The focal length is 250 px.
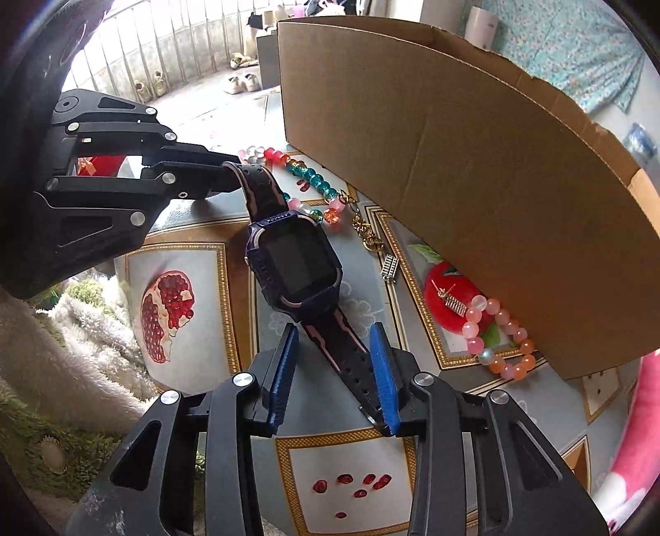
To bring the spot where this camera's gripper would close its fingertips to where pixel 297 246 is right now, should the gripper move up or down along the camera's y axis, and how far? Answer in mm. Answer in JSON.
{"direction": "up", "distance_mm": 48}

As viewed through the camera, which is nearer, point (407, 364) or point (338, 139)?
point (407, 364)

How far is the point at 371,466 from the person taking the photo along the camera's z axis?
0.092 m

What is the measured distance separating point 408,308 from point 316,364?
59 millimetres

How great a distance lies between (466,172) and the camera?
0.345 ft

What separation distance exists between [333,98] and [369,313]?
134mm

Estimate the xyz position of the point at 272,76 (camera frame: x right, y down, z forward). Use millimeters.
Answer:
(-342, -1030, 1025)

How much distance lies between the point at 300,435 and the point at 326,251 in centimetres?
8.8

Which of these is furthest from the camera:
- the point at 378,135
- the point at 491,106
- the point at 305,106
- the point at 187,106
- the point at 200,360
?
the point at 187,106

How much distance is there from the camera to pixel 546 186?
0.074 m

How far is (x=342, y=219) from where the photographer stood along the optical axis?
0.165 meters

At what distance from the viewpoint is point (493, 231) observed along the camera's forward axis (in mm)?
114

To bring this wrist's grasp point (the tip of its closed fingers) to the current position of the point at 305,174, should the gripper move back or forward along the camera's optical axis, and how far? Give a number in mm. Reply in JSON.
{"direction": "forward", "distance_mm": 48}

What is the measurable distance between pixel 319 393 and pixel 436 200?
0.391ft

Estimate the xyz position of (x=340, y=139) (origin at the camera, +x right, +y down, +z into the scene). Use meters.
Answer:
(0.003, -0.090, 0.157)

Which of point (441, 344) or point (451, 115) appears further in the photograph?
point (441, 344)

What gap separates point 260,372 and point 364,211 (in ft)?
0.411

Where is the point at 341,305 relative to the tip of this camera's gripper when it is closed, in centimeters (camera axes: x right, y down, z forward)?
(0.2, -1.8, 0.6)

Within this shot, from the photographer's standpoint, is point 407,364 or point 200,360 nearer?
point 407,364

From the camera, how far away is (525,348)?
0.123m

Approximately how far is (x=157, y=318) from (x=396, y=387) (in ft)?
0.420

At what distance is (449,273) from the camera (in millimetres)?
150

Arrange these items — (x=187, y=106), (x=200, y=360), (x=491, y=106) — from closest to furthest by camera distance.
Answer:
(x=491, y=106) < (x=200, y=360) < (x=187, y=106)

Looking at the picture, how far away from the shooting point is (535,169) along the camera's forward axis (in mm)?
75

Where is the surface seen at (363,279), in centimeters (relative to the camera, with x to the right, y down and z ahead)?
(1.5, 0.5, 14.4)

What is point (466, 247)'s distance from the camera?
135 mm

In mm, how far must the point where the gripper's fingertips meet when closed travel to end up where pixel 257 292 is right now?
51
